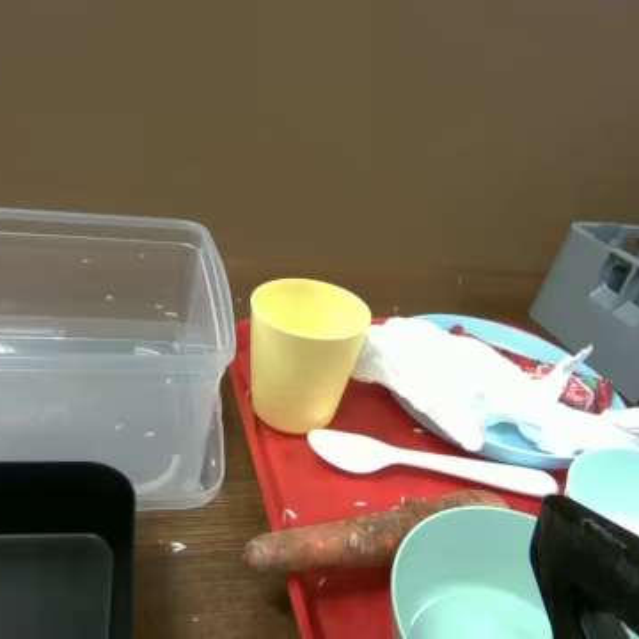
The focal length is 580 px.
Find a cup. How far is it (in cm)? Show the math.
Position in the image: (311, 320)
Endpoints: (310, 281), (310, 428)
Size in the image = 428 − 281 = 147 px
True size ≈ 9.8 cm
Depth = focal length × true size / size in the image = 580 × 9.8 / 147 = 38.7 cm
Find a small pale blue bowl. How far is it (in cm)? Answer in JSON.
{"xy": [508, 446], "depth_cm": 39.2}
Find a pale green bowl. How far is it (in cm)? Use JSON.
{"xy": [464, 586], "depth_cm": 27.9}
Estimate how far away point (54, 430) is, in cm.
29.2
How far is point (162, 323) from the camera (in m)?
0.457
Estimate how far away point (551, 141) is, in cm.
63.2
